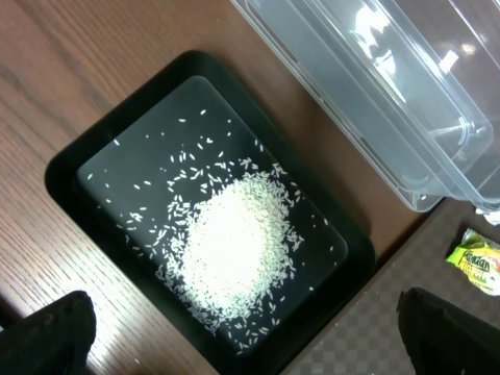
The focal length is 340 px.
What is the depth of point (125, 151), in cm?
32.7
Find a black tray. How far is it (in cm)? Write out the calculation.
Pixel: (118, 156)
Edge pixels: (115, 108), (323, 326)
Span in the image = sqrt((323 - 115)^2 + (326 - 108)^2) = 301 px
True span ≈ 29.1 cm
Depth = focal length * true span / span in the image = 340 * 29.1 / 301 = 32.9 cm
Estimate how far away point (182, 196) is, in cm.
33.4
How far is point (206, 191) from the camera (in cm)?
33.8
